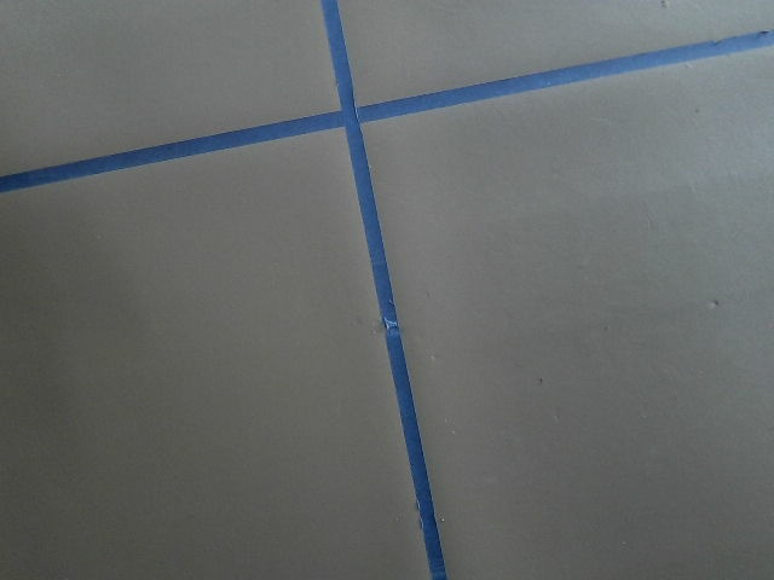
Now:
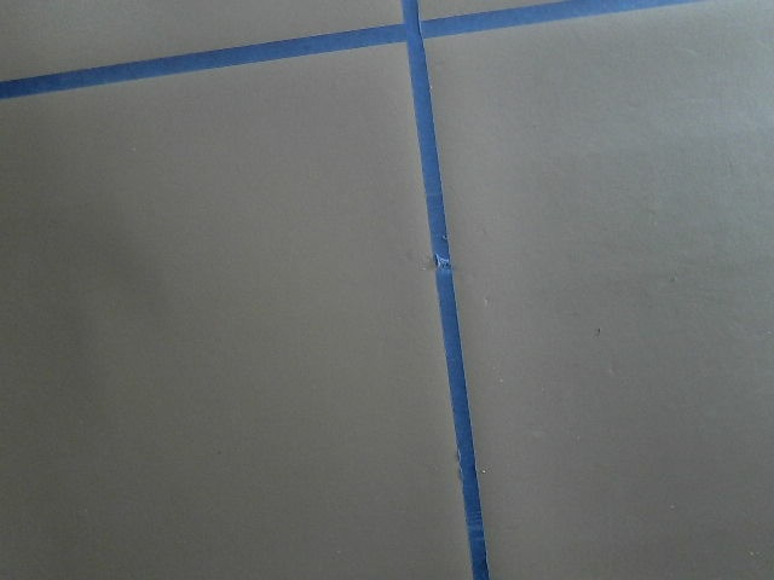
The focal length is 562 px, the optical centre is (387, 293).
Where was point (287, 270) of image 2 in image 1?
[246, 340]
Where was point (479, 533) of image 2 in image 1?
[442, 579]
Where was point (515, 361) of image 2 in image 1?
[465, 413]
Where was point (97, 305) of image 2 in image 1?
[71, 382]
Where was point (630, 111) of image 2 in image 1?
[554, 178]
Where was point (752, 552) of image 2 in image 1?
out of view
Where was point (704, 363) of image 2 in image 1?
[641, 405]
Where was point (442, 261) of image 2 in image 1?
[390, 324]
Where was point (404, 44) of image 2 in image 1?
[343, 129]
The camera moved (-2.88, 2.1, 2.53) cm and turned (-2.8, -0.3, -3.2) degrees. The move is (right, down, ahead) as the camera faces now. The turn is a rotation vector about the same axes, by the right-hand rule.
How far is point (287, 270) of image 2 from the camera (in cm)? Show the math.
Same point in image 1: (246, 340)
Lens distortion: small
With the camera's turn undone = (246, 340) rotated by (2.8, 0.3, 3.2) degrees = (248, 305)
Shift in x = 248 - 287 = -39 px
Pixels from centre = 248 - 387 = -139 px
Depth = (focal length * move right - pixels from centre * move ahead) / shift = (562 * (-2.88) - (-139) * 2.53) / (-39) = (-1618.56 - (-351.67)) / (-39) = -1266.89 / (-39) = 32.5 cm
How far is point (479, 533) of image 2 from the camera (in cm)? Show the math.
Same point in image 1: (442, 579)
Lens distortion: small
With the camera's turn undone = (442, 579) rotated by (2.8, 0.3, 3.2) degrees = (429, 548)
Shift in x = 429 - 479 = -50 px
Pixels from centre = 429 - 387 = 42 px
Depth = (focal length * move right - pixels from centre * move ahead) / shift = (562 * (-2.88) - 42 * 2.53) / (-50) = (-1618.56 - 106.26) / (-50) = -1724.82 / (-50) = 34.5 cm
